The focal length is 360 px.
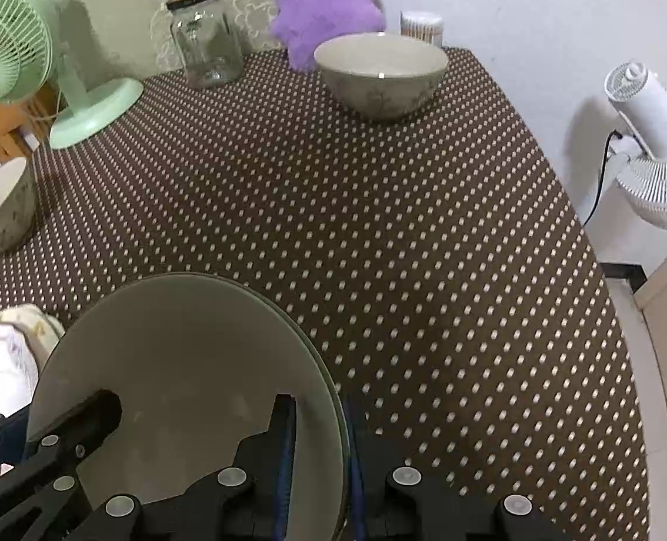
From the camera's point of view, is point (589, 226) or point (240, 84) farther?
point (589, 226)

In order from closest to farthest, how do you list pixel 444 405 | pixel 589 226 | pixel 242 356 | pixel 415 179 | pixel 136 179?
pixel 242 356 → pixel 444 405 → pixel 415 179 → pixel 136 179 → pixel 589 226

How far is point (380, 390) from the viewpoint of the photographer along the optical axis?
19.2 centimetres

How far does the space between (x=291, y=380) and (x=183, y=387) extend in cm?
5.6

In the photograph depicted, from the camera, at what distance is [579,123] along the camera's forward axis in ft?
1.830

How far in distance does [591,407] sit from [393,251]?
0.561 ft

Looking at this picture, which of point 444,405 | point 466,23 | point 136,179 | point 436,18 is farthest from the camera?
point 466,23

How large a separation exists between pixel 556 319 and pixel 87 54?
0.718 m

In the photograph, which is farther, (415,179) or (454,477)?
(415,179)

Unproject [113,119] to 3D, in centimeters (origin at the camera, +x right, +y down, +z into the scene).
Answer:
(-29.9, -22.2, 40.8)

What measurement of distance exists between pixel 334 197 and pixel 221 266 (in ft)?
0.330

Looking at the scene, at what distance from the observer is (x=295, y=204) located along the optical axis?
0.904 feet

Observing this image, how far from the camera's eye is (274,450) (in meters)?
0.082

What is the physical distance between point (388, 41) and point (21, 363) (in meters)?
0.423

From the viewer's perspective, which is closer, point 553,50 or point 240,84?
point 240,84

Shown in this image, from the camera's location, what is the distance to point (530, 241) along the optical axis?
24.6 cm

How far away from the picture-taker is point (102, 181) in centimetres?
32.8

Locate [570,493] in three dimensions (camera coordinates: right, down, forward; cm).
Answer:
(14.1, 12.2, 14.6)

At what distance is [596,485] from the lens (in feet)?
0.476

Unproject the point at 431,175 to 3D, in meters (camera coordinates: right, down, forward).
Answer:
(0.081, -0.080, 0.288)

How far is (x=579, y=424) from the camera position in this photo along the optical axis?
170 millimetres

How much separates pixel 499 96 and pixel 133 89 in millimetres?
502

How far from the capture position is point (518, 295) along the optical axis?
22.1 centimetres
